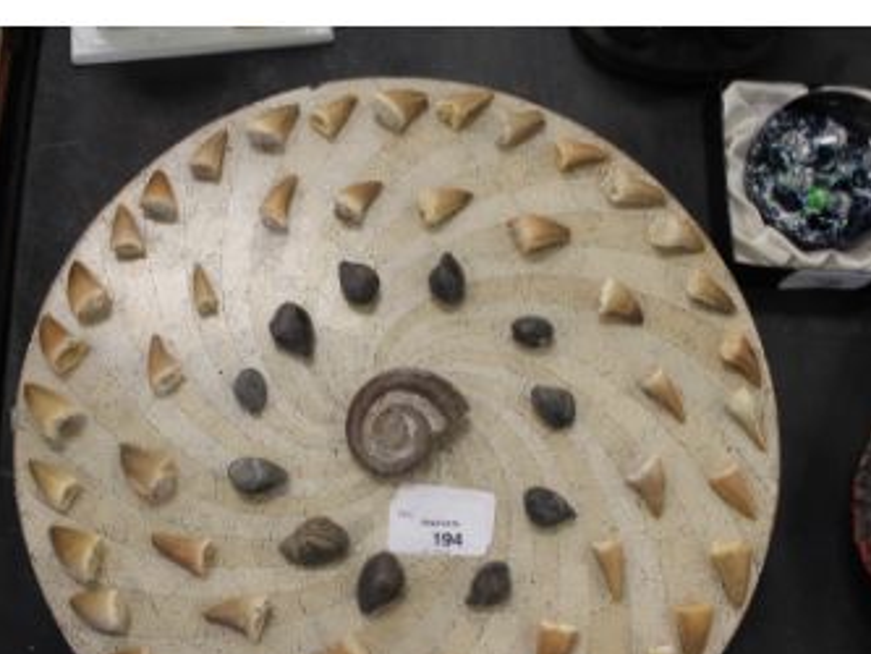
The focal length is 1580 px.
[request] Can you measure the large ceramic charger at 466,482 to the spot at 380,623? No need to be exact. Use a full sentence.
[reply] The actual distance between the large ceramic charger at 466,482 and the spot at 380,623 is close to 9 cm.
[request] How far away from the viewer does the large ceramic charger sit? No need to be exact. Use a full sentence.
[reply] The camera sees the large ceramic charger at a depth of 84 cm.
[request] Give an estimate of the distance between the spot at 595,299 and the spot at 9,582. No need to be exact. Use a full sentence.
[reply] The actual distance between the spot at 595,299 and the spot at 9,582 is close to 37 cm.
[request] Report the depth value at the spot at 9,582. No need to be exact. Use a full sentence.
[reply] The distance between the lens and the spot at 9,582 is 91 cm.
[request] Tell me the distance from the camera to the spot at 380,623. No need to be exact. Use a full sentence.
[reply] The photo places the spot at 380,623 at a depth of 82 cm.
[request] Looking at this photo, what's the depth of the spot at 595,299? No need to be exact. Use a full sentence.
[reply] From the lens, the spot at 595,299 is about 86 cm away.
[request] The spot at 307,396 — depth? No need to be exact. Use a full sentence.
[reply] The spot at 307,396 is at a depth of 85 cm.
